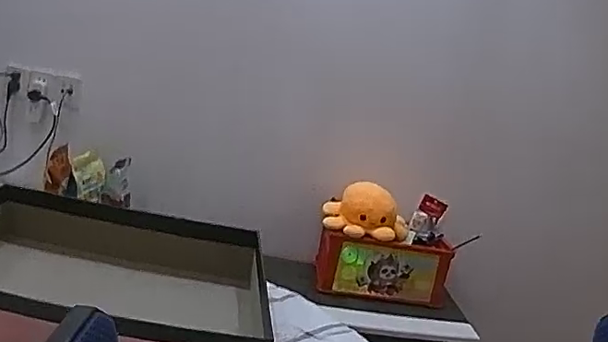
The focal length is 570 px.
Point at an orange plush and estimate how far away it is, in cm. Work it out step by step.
Position in the image: (363, 209)
Edge pixels: (323, 205), (397, 213)
Size in pixels = √((397 - 323)² + (213 - 205)²) = 74 px
Real size ≈ 19.0 cm
Depth = focal length · real size / size in pixels = 570 · 19.0 / 74 = 146.4 cm
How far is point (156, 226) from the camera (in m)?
0.55
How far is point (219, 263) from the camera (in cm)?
56.1
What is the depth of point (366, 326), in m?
1.25
